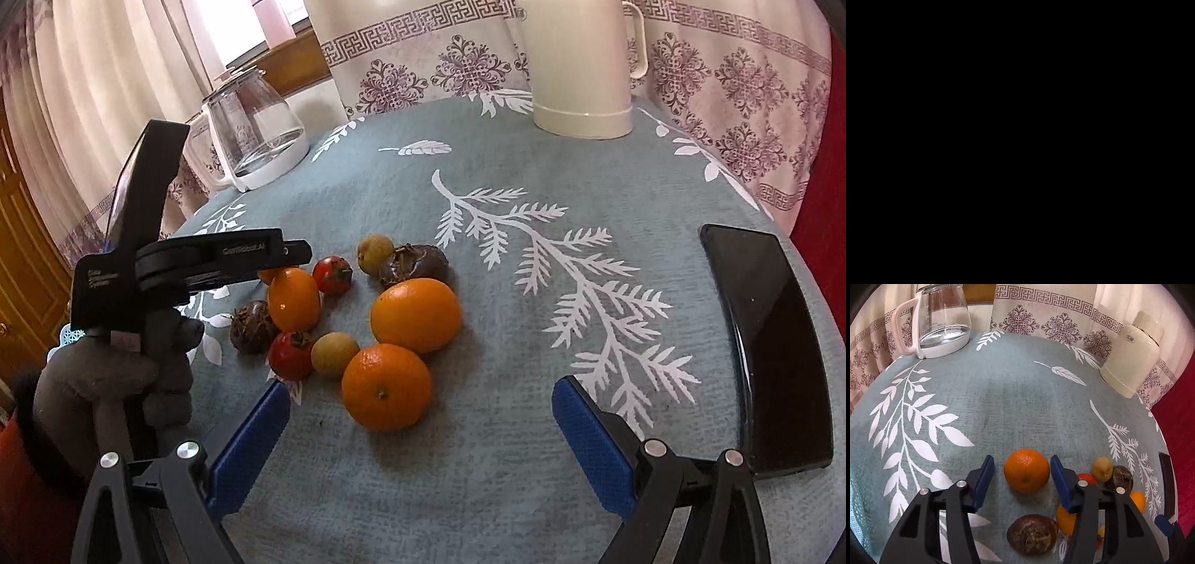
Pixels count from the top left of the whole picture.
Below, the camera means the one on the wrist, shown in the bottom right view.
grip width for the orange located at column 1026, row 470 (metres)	0.04
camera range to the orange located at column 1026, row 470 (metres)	0.10
